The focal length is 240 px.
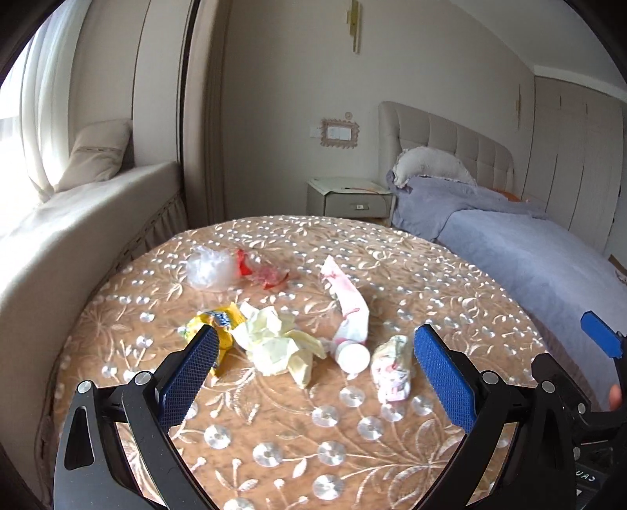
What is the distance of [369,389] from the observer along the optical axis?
0.219 meters

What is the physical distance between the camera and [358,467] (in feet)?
0.479

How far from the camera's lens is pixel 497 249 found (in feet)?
2.616

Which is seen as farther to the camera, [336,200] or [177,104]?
[336,200]

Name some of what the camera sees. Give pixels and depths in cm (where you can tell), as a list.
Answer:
- clear plastic bag (207,266)
- window seat (78,235)
- bed (529,251)
- red wrapper (262,271): 33.6 cm

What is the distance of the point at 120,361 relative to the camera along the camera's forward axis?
200 mm

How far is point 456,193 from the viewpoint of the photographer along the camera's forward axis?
4.074 ft

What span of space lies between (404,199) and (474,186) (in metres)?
0.779

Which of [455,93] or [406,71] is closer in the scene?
[406,71]

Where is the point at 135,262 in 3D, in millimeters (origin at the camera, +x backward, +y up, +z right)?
(-381, 0, -353)

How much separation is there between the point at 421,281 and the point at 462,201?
3.294ft

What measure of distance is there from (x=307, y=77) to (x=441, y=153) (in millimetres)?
1082

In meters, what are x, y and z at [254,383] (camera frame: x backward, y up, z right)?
(-0.216, -0.121, -0.060)

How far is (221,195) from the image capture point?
121.2 centimetres

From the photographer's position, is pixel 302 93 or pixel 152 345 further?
pixel 302 93

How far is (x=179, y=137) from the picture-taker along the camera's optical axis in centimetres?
88.3

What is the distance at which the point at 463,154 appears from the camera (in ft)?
5.506

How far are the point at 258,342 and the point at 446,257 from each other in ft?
1.528
